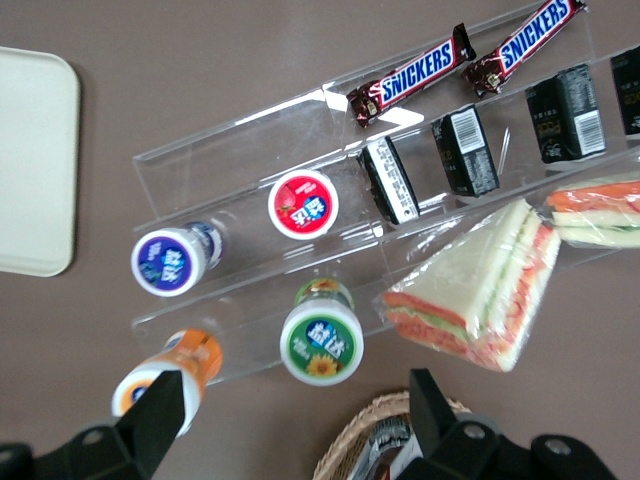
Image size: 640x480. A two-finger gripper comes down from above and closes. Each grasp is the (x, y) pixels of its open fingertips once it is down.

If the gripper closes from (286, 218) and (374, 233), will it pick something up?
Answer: No

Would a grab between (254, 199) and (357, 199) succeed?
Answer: Yes

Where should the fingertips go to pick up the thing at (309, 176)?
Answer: [[304, 243], [306, 164]]

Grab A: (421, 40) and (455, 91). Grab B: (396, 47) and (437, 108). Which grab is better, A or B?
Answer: A

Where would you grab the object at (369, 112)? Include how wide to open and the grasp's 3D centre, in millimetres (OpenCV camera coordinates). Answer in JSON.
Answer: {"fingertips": [[417, 41], [451, 94]], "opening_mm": 69, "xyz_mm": [122, -192, 425]}

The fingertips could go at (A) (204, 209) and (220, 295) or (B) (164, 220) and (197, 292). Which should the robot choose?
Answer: B

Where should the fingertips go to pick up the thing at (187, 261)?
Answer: [[164, 214], [179, 299]]

